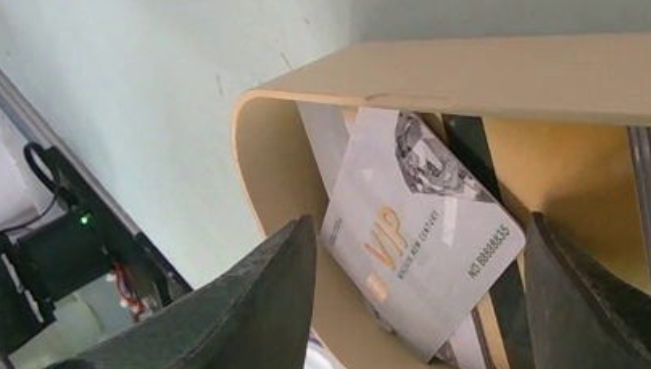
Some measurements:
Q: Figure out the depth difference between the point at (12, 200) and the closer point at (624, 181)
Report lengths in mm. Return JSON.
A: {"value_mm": 830}
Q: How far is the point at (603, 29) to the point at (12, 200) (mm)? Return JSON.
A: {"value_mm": 932}
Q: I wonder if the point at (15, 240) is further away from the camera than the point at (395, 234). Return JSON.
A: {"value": true}
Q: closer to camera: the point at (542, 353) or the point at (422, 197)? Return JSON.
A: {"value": "point at (542, 353)"}
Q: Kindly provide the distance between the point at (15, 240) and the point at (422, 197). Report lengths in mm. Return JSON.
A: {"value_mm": 504}
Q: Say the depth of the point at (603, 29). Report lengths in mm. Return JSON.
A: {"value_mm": 137}
